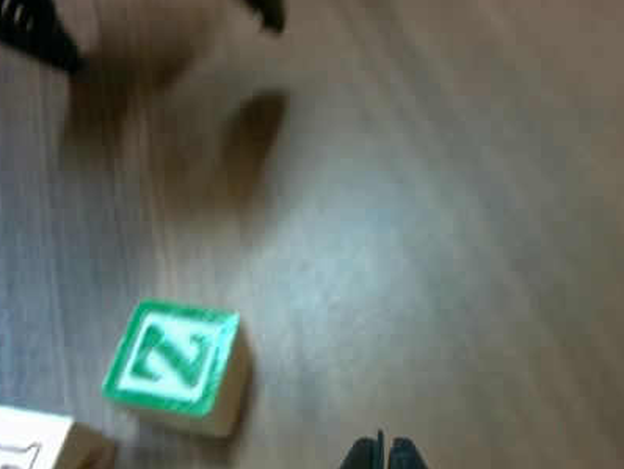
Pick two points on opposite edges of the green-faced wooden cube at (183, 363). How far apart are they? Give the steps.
Physical size ≈ 3.8 cm
Opposite edges: (119, 346), (246, 381)
Size in the image = √((246 − 119)² + (381 − 346)²) = 132 px
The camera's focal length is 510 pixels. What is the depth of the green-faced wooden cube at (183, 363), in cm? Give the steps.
Distance = focal length × physical size / size in the image = 510 × 3.8 / 132 = 14.7 cm
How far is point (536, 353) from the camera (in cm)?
18.2
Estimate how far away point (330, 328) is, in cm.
17.9
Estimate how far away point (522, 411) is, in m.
0.172
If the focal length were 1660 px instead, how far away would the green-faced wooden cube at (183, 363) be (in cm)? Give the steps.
Distance = focal length × physical size / size in the image = 1660 × 3.8 / 132 = 47.8 cm
